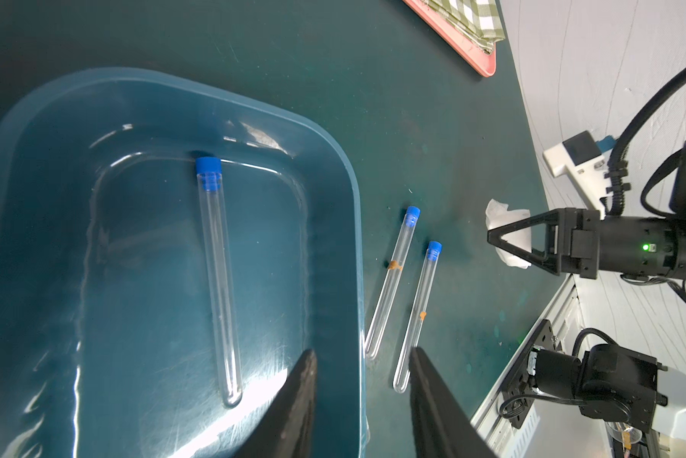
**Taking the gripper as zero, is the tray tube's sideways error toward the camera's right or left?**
Left.

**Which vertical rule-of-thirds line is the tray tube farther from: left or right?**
Right.

